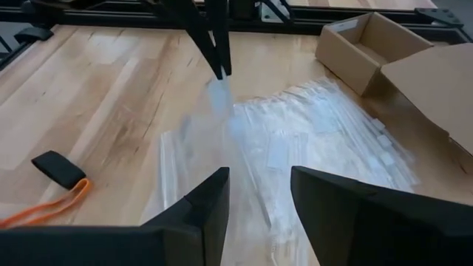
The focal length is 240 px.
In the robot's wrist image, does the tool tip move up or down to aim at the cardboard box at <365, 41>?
Up, in the camera frame.

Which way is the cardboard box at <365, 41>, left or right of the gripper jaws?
I'd say right.

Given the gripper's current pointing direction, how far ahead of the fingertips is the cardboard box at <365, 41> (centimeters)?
I'd say 32.7 centimetres.

